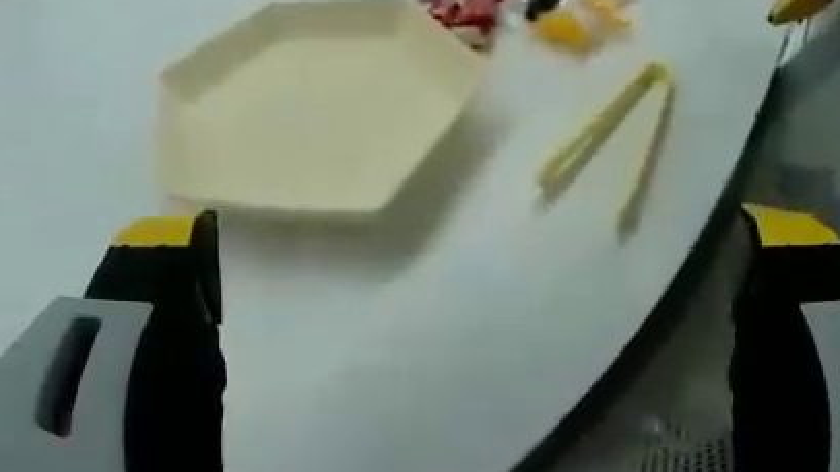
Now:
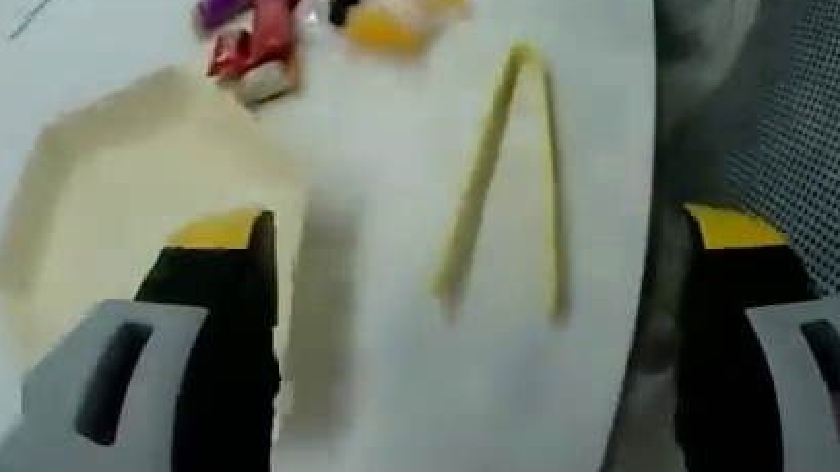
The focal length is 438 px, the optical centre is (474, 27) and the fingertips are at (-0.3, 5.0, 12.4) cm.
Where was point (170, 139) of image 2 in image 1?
[375, 48]
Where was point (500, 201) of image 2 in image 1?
[607, 154]
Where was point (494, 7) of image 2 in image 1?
[647, 40]
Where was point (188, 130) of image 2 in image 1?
[394, 44]
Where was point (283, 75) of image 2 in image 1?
[481, 36]
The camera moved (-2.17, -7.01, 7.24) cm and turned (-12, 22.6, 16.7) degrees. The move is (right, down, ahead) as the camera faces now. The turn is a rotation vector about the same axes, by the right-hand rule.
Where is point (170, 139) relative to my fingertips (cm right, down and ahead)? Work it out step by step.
Match in image 1: (375, 48)
Lens distortion: too large to triangulate
Depth ~ 19.7 cm
Right of the camera ~ -17.2 cm
Down from the camera ~ 6.3 cm
From the fingertips = (right, down, depth) - fingertips = (-17.2, 6.3, 19.7) - (-0.3, 5.0, 12.4) = (-16.9, 1.3, 7.3) cm
Would the fingertips close on that exact spot? no
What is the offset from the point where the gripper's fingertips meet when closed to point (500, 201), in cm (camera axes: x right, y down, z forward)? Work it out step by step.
Match in image 1: (607, 154)
Lens distortion: small
Without the rotation = (607, 154) rotated by (12, -22.6, -16.7) degrees = (446, 40)
Parallax in y = 40 - 201 = -161 px
Pixels from centre = 40 - 27 = 13 px
Depth = (focal length * move down - pixels from centre * move ahead) / parallax = (438 * (-7.01) - 13 * 7.24) / (-161) = (-3070.38 - 94.12) / (-161) = -3164.5 / (-161) = 19.7 cm
Right of the camera ~ 1.2 cm
Down from the camera ~ 8.3 cm
From the fingertips = (right, down, depth) - fingertips = (1.2, 8.3, 19.7) - (-0.3, 5.0, 12.4) = (1.5, 3.3, 7.3) cm
Would the fingertips close on that exact spot? no
